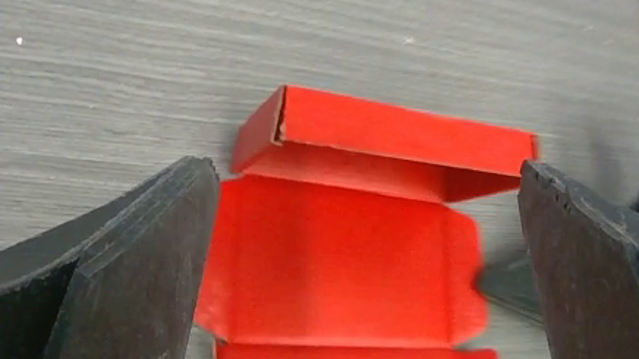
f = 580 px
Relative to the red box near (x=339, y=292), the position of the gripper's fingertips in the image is higher.
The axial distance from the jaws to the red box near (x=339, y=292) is 0.030 meters.
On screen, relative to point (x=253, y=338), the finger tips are higher.
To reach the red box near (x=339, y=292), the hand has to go left.
